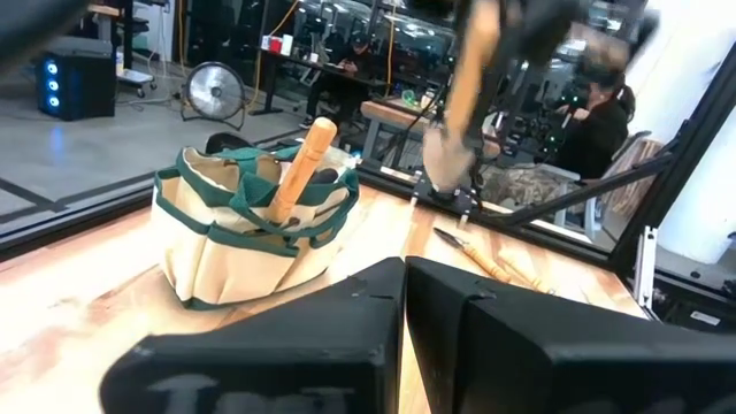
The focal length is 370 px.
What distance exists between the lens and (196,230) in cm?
29.9

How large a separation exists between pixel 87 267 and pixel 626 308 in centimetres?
73.1

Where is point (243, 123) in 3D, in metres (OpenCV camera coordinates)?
(-1.373, -0.943, 4.020)

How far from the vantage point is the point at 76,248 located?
0.380 meters

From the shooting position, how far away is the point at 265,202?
0.302 metres

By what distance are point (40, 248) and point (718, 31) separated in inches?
202.72

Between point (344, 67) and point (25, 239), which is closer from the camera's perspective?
point (25, 239)

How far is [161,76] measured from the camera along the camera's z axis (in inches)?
192.57

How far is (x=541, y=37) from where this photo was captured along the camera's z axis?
0.845 feet

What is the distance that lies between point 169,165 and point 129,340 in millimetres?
2611

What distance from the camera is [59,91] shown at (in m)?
2.642

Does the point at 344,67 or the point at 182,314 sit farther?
the point at 344,67

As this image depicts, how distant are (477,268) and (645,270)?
308 mm

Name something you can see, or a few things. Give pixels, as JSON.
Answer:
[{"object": "wooden handle", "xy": [301, 161]}]

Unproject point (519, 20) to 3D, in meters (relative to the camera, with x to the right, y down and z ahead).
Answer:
(0.102, -0.131, 0.254)

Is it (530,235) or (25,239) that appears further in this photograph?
(530,235)

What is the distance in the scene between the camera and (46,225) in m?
0.372

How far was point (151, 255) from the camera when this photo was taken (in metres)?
0.404
